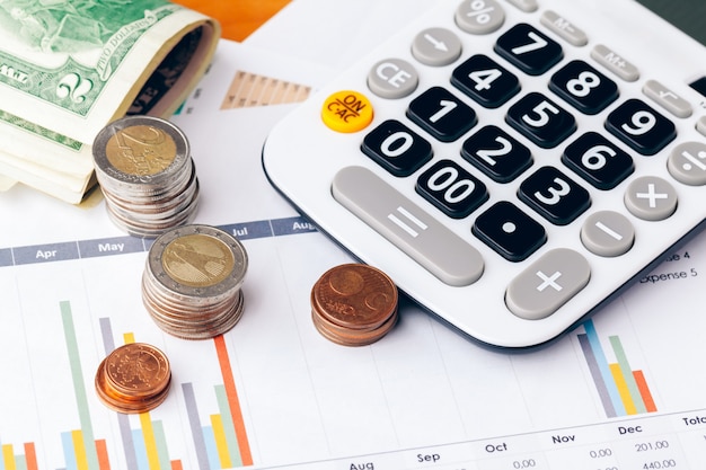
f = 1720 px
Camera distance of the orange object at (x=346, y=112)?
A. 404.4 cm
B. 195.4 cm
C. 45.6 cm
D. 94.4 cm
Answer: C
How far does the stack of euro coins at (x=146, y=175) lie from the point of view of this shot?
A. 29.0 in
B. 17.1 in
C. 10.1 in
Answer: B
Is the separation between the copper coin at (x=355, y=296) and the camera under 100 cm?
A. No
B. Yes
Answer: B
